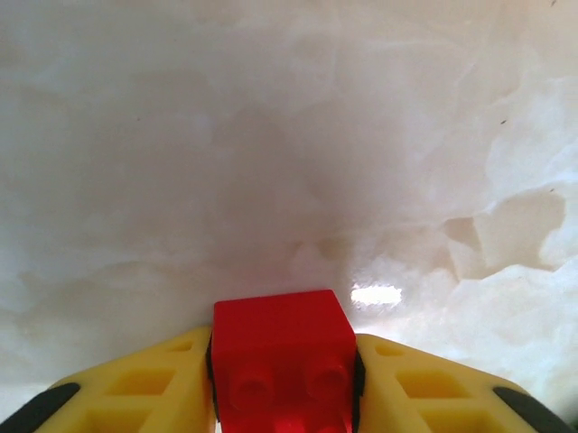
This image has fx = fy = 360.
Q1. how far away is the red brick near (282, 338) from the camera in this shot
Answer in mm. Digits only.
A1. 76

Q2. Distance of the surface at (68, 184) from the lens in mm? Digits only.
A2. 75

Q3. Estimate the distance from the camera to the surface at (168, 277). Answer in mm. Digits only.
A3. 87

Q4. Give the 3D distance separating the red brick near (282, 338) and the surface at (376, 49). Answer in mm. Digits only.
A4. 67

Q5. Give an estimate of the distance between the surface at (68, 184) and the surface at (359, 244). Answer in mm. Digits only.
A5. 70

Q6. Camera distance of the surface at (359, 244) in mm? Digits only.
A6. 94

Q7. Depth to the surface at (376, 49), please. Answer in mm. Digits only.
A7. 79

